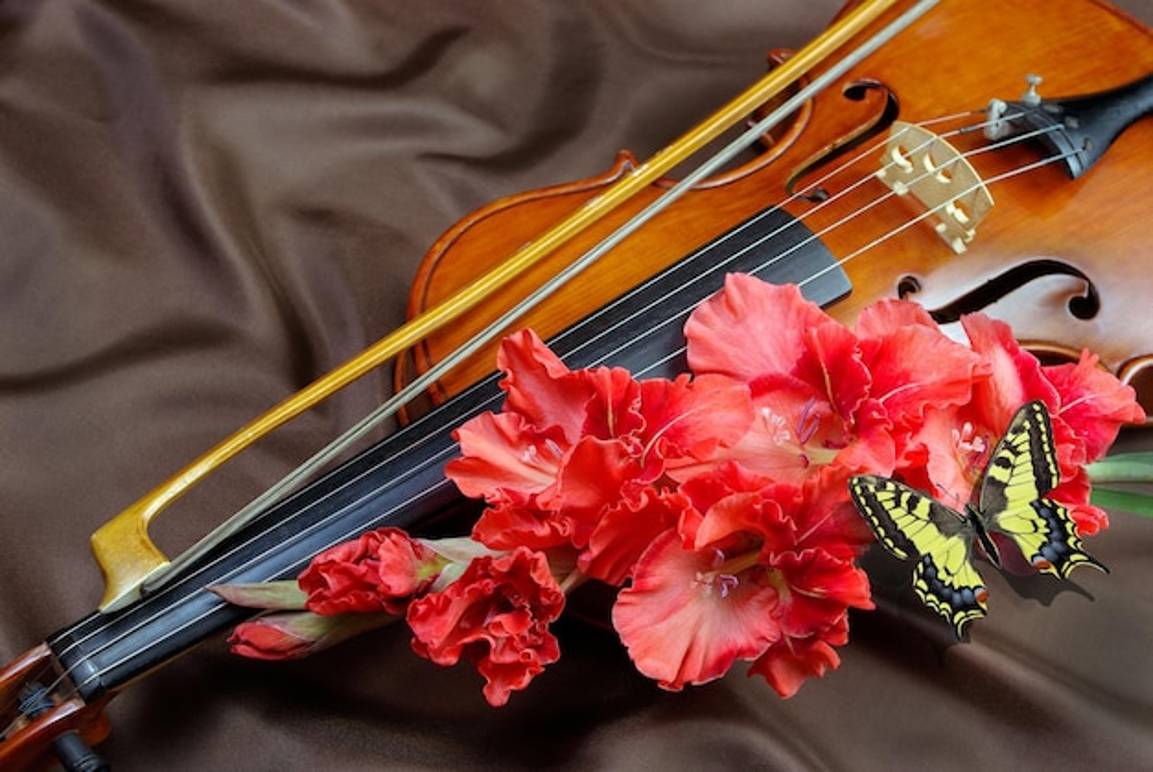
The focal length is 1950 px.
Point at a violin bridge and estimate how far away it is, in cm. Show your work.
Location: (936, 181)
Edge pixels: (890, 129), (975, 234)
Apparent span = √((975 − 890)² + (234 − 129)²) = 135 px
Physical span ≈ 4.8 cm
Distance from the camera = focal length × physical span ÷ apparent span = 1950 × 4.8 ÷ 135 = 69.3 cm
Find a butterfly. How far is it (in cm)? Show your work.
Location: (978, 520)
Edge pixels: (896, 555), (1059, 479)
Apparent span = √((1059 − 896)² + (555 − 479)²) = 180 px
Physical span ≈ 5.0 cm
Distance from the camera = focal length × physical span ÷ apparent span = 1950 × 5.0 ÷ 180 = 54.2 cm
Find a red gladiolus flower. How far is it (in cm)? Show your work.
Location: (590, 454)
Edge pixels: (457, 483), (748, 417)
Apparent span = √((748 − 457)² + (483 − 417)²) = 298 px
Physical span ≈ 8.6 cm
Distance from the camera = focal length × physical span ÷ apparent span = 1950 × 8.6 ÷ 298 = 56.3 cm
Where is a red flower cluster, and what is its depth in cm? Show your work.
Location: (713, 489)
Edge pixels: (308, 607), (1111, 378)
Apparent span = √((1111 − 308)² + (607 − 378)²) = 835 px
Physical span ≈ 24.1 cm
Distance from the camera = focal length × physical span ÷ apparent span = 1950 × 24.1 ÷ 835 = 56.3 cm
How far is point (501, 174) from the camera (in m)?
0.83
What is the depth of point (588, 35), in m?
0.88
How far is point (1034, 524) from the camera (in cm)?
54.4
